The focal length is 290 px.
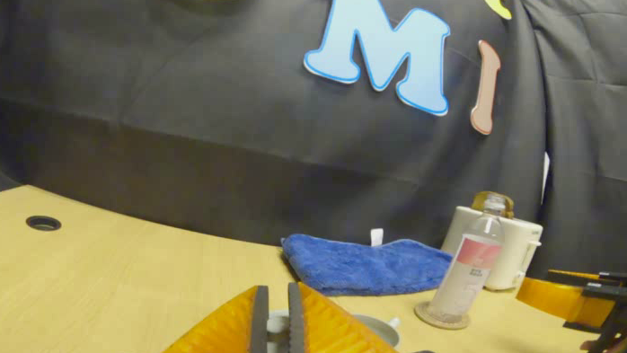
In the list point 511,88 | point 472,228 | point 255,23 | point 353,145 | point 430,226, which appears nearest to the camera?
point 472,228

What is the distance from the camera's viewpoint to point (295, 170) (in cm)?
54.7

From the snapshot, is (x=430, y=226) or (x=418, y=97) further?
(x=430, y=226)

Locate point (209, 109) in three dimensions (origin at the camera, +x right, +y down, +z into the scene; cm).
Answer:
(-18.2, -13.6, 47.0)

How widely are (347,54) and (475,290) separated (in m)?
0.547

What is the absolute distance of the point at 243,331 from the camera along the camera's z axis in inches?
3.63

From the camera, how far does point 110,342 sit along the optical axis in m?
0.153

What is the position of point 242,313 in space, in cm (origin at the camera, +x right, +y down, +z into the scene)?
(-2.8, 6.7, 10.7)

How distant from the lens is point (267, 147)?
1.706 ft

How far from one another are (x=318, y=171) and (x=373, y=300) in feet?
0.966

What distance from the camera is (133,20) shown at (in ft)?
1.255

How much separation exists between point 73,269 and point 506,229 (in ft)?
2.382

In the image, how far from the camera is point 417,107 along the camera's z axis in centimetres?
63.2

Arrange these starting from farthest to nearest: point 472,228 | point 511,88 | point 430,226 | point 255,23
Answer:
point 511,88, point 430,226, point 255,23, point 472,228

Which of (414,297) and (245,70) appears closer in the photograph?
(414,297)

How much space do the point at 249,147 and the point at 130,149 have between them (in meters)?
0.218

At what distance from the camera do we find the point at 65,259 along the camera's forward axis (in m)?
0.235

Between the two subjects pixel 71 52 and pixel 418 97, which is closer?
pixel 71 52

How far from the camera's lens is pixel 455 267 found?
0.339 meters

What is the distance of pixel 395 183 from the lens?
0.635 meters

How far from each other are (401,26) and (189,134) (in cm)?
57.3

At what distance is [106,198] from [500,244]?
25.56 inches

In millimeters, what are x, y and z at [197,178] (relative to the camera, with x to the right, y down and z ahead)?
(-206, 5, 481)
